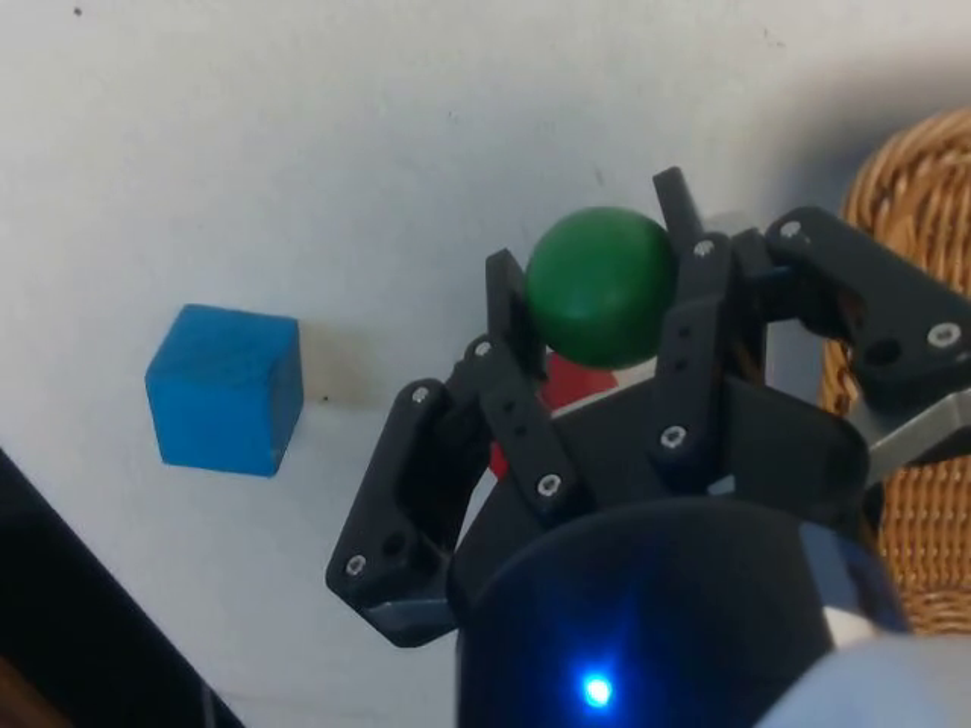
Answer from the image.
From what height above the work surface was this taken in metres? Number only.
0.307

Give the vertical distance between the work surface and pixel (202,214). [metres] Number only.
0.000

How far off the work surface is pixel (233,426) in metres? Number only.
0.050

